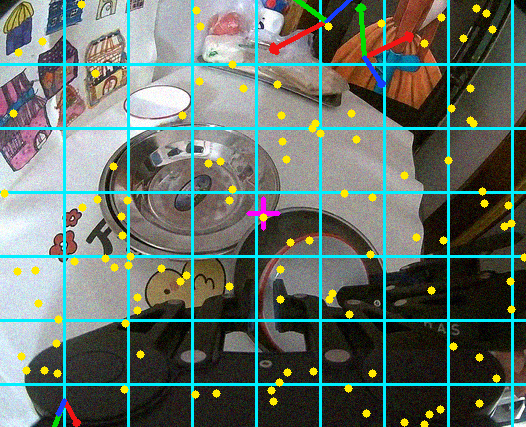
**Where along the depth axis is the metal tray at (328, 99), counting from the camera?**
0.431 m

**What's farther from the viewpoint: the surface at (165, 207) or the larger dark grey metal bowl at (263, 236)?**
the surface at (165, 207)

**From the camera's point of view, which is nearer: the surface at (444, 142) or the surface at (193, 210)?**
the surface at (193, 210)

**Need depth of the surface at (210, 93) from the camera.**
0.359 m

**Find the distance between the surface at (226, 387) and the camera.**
0.048 m

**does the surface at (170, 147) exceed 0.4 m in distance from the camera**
no

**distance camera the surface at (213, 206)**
0.231 m

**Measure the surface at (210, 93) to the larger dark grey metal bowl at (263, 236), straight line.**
0.309 m

